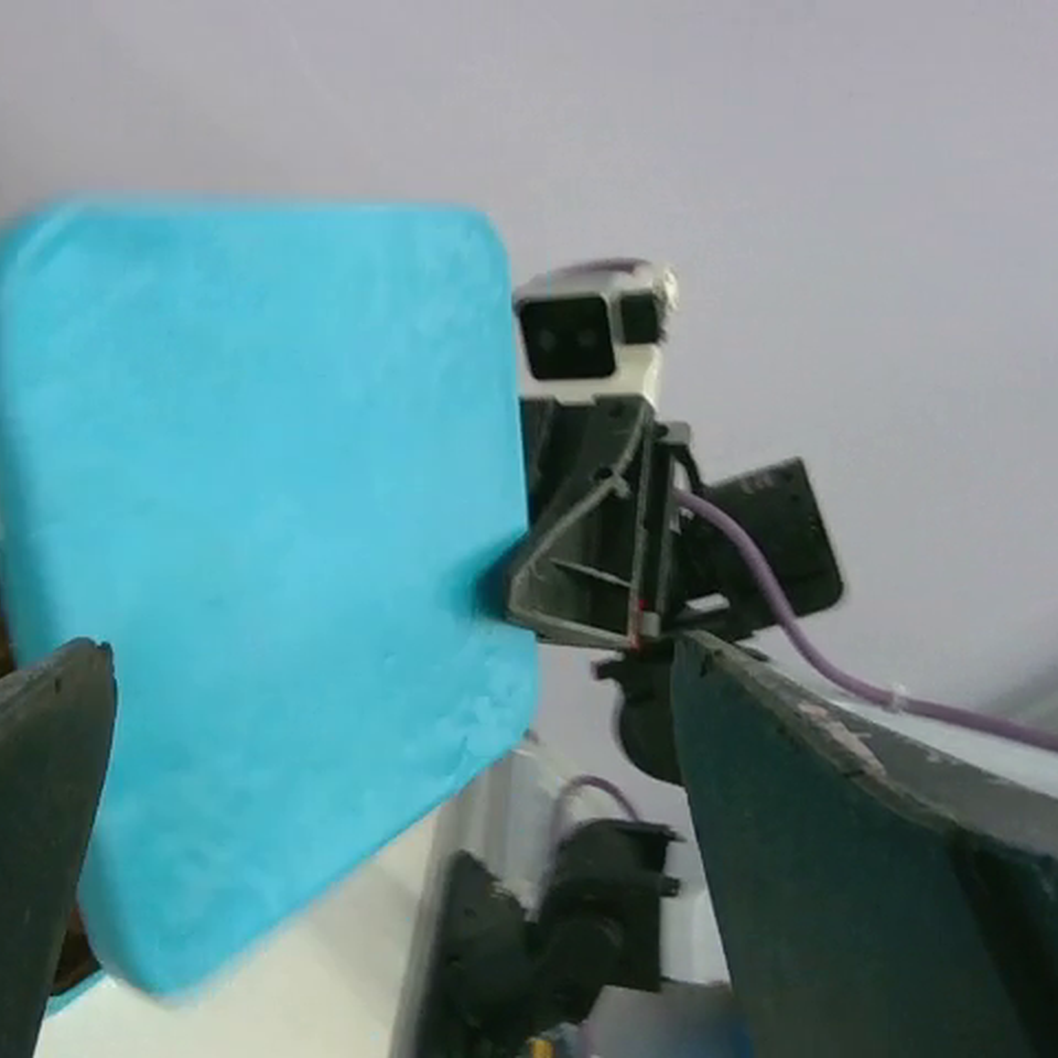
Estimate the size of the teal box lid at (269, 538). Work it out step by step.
Real span ≈ 17.7 cm
Edge pixels: (225, 204), (316, 895)
Span in the image = √((316 - 225)² + (895 - 204)²) = 697 px
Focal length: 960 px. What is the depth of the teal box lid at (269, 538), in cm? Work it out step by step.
Depth = focal length × real span / span in the image = 960 × 17.7 / 697 = 24.4 cm
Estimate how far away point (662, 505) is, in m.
0.38
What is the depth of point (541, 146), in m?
0.65
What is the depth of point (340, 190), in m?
0.68
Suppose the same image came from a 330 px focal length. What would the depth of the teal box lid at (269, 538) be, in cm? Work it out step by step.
Depth = focal length × real span / span in the image = 330 × 17.7 / 697 = 8.4 cm
